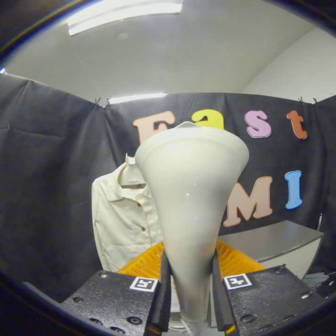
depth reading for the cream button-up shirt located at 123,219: 480 millimeters
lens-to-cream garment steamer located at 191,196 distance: 92 millimeters
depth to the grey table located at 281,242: 384 millimeters
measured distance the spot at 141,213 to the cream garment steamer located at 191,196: 426 millimeters
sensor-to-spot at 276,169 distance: 762 millimeters
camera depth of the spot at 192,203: 92 millimeters
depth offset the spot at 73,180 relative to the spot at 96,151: -200 millimeters
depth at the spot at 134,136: 935 millimeters
